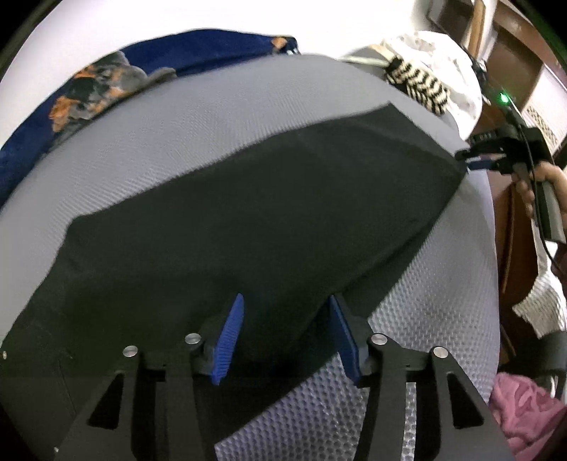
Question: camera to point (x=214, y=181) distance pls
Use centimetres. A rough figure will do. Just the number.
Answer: 20

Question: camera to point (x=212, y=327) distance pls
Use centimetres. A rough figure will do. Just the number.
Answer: 9

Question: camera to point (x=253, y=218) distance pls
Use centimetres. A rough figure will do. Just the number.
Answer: 18

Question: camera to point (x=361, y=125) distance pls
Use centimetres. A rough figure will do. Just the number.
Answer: 28

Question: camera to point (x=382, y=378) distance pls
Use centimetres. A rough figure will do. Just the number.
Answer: 5

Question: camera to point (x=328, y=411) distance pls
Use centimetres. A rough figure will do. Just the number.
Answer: 12

